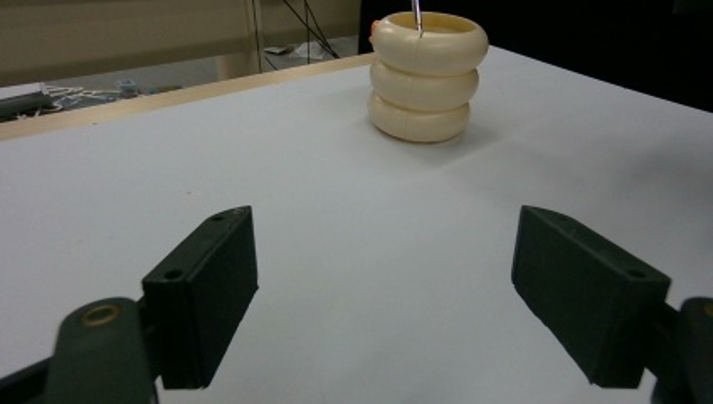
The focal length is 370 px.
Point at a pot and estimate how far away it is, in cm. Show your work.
Pixel: (429, 76)
Edges: (371, 65), (476, 87)
Size in the image = sqrt((476 - 371)^2 + (87 - 65)^2) = 107 px
True size ≈ 9.8 cm
Distance = focal length * true size / size in the image = 370 * 9.8 / 107 = 33.9 cm
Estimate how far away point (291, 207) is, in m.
0.27
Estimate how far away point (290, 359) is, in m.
0.18
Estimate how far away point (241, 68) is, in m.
1.72
